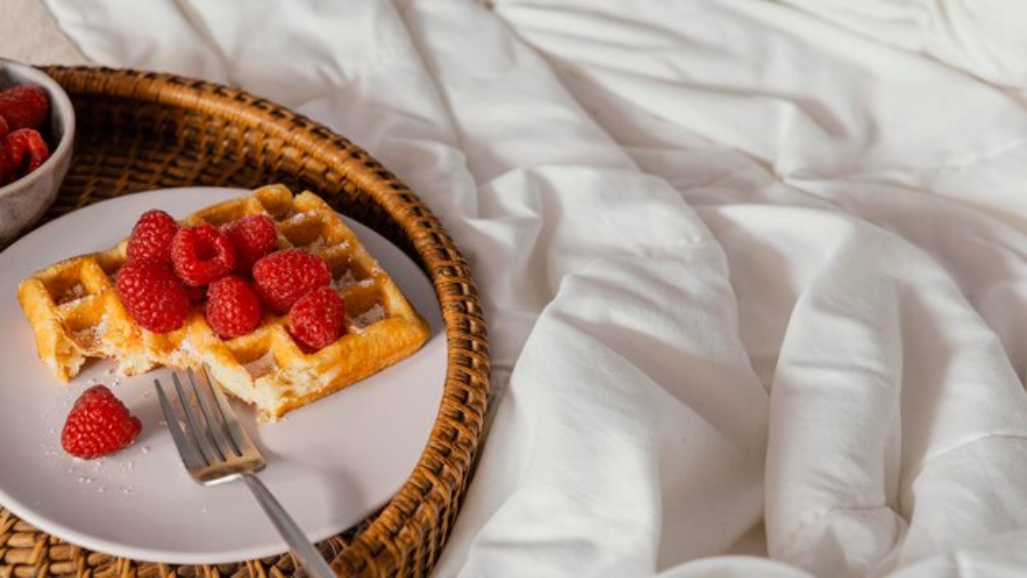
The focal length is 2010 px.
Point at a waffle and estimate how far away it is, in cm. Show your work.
Location: (245, 360)
Opposite edges: (28, 317), (415, 314)
Size in the image = sqrt((415 - 28)^2 + (317 - 314)^2) = 387 px
Physical size ≈ 13.6 cm
Depth = focal length * physical size / size in the image = 2010 * 13.6 / 387 = 70.6 cm
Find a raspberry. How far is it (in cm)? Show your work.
Location: (99, 424)
Opposite edges: (61, 442), (127, 411)
Size in the image = sqrt((127 - 61)^2 + (442 - 411)^2) = 73 px
Physical size ≈ 2.4 cm
Depth = focal length * physical size / size in the image = 2010 * 2.4 / 73 = 66.1 cm
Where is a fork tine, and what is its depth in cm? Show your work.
Location: (196, 424)
Opposite edges: (173, 373), (214, 462)
Size in the image = sqrt((214 - 173)^2 + (462 - 373)^2) = 98 px
Physical size ≈ 3.3 cm
Depth = focal length * physical size / size in the image = 2010 * 3.3 / 98 = 67.7 cm
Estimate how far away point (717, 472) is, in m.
0.700
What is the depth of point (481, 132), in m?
0.854
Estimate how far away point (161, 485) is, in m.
0.668
